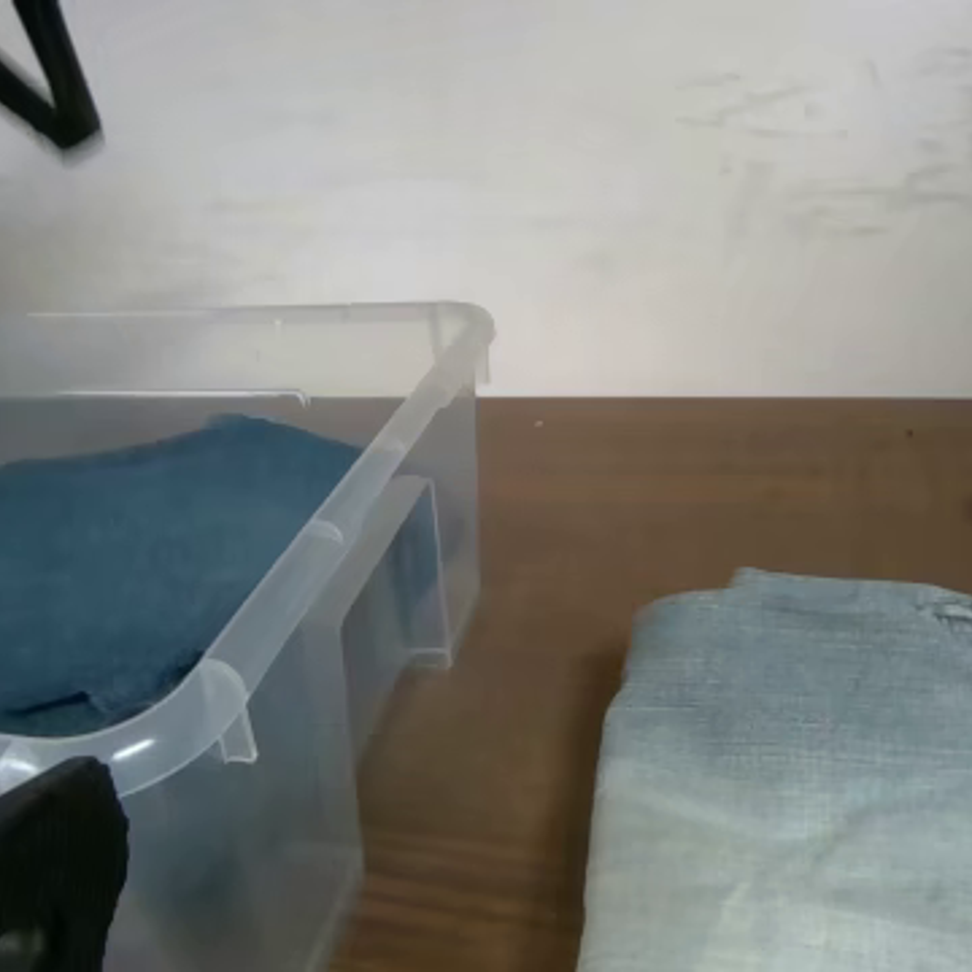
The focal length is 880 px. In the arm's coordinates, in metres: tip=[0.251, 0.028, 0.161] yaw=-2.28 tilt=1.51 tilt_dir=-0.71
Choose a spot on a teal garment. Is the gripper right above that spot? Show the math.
Teal garment: at (9, 606)
Going straight down, the gripper lands: below the picture
Gap right in the picture ≈ -0.211 m
Gap up in the picture ≈ 0.205 m
Picture right, in the arm's axes = (cos(yaw), sin(yaw)) = (cos(-2.28), sin(-2.28)) = (-0.651, -0.759)
Picture up, in the arm's axes = (-sin(yaw), cos(yaw)) = (0.759, -0.651)
Move = gap right × picture right + gap up × picture up = -0.211 × (-0.651, -0.759) + 0.205 × (0.759, -0.651) = (0.293, 0.027) m
Target = tip + move = (0.251, 0.028) + (0.293, 0.027) = (0.544, 0.055) m
Length of the move = √(0.293² + 0.027²) = 0.294 m
Lined up (within 0.02 m)? 0.294 ≥ 0.02, so no
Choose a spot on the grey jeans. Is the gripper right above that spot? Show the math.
Grey jeans: at (830, 714)
Going straight down, the gripper lands: below the picture
Gap right in the picture ≈ 0.083 m
Gap up in the picture ≈ 0.138 m
Picture right, in the arm's axes = (cos(yaw), sin(yaw)) = (cos(-2.28), sin(-2.28)) = (-0.651, -0.759)
Picture up, in the arm's axes = (-sin(yaw), cos(yaw)) = (0.759, -0.651)
Move = gap right × picture right + gap up × picture up = 0.083 × (-0.651, -0.759) + 0.138 × (0.759, -0.651) = (0.051, -0.153) m
Target = tip + move = (0.251, 0.028) + (0.051, -0.153) = (0.302, -0.125) m
Length of the move = √(0.051² + (-0.153)²) = 0.161 m
Lined up (within 0.02 m)? 0.161 ≥ 0.02, so no
